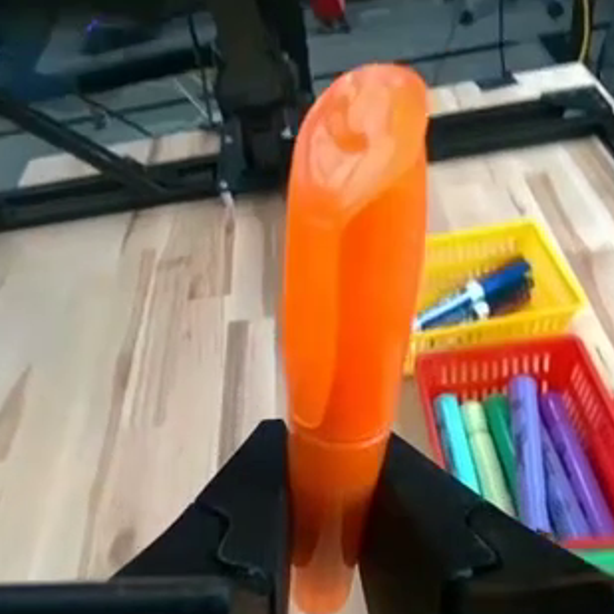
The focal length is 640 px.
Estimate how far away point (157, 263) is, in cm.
69.3
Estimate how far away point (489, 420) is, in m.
0.451
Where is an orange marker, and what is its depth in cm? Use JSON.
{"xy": [358, 167], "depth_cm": 6.3}
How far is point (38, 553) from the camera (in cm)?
46.1
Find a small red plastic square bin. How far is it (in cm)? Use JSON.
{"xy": [469, 372], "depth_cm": 45.4}
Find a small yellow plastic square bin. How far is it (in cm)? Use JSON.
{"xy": [469, 253], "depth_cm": 54.3}
